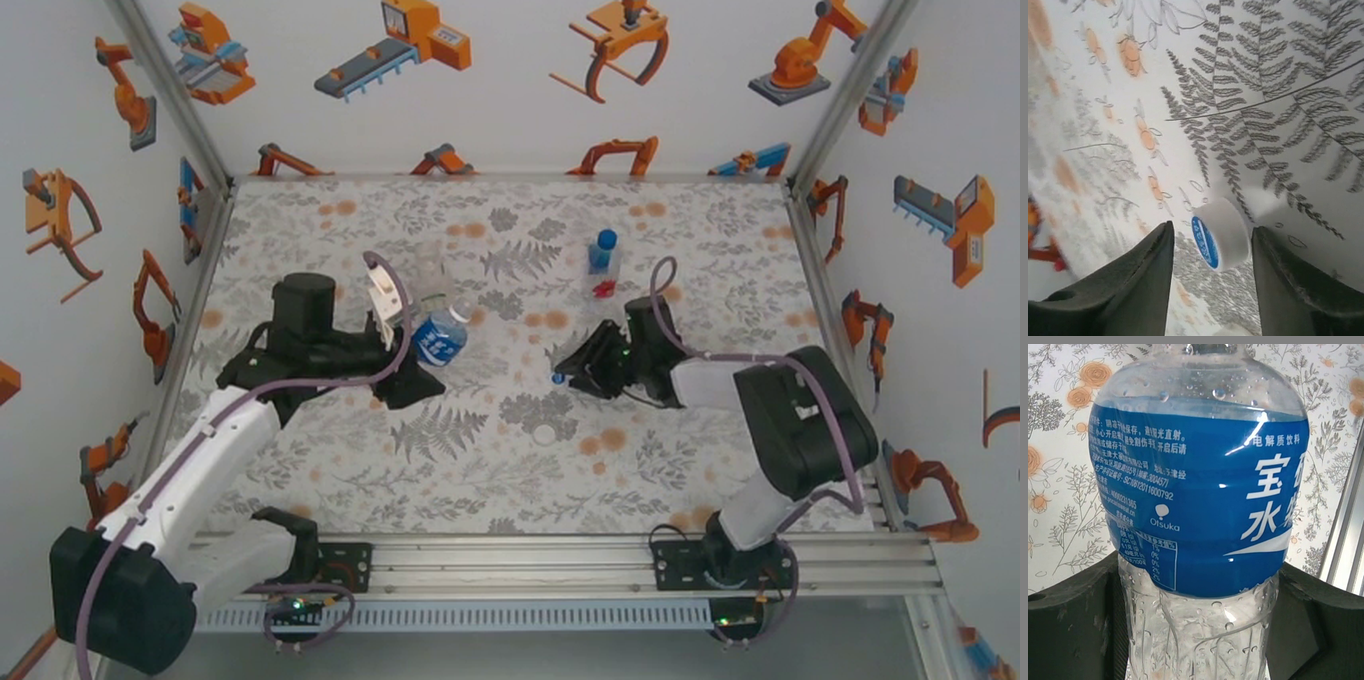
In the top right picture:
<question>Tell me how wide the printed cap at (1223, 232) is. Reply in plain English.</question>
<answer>I'd estimate 25 mm.</answer>
